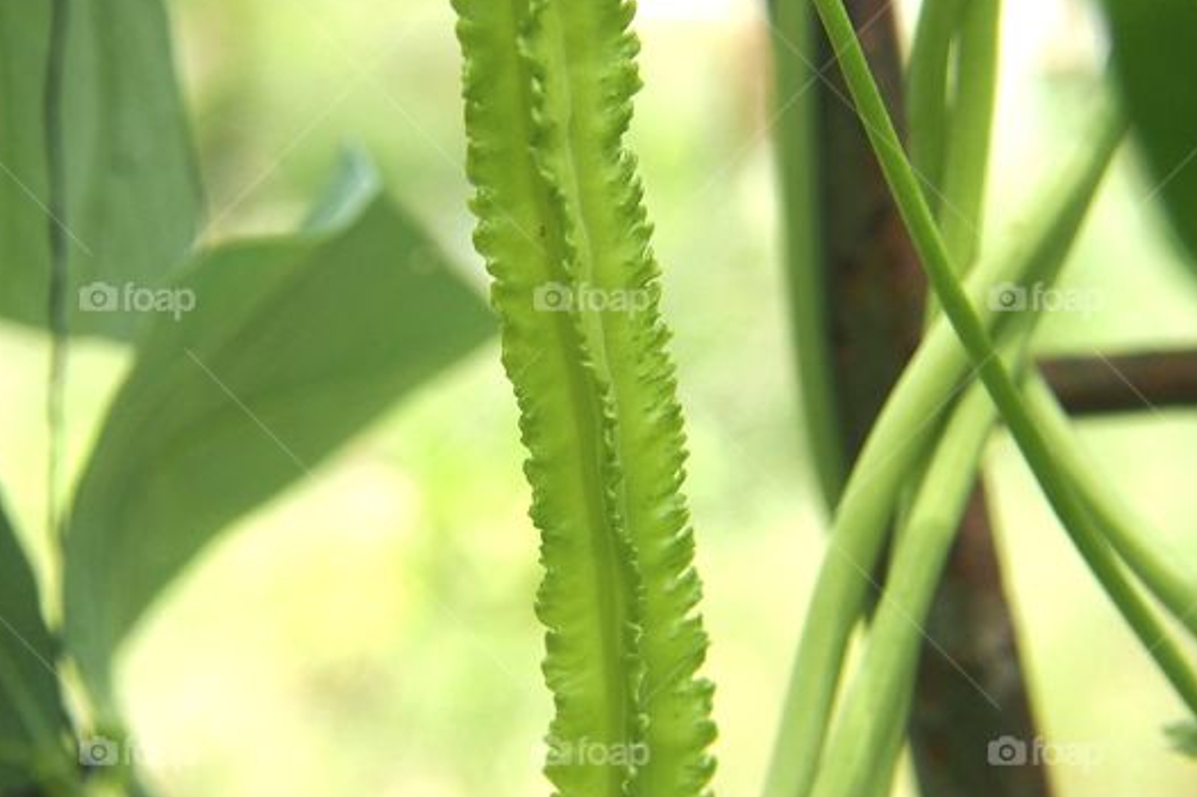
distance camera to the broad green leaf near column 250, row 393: 44 centimetres.
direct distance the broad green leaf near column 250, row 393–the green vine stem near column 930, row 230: 14 centimetres.
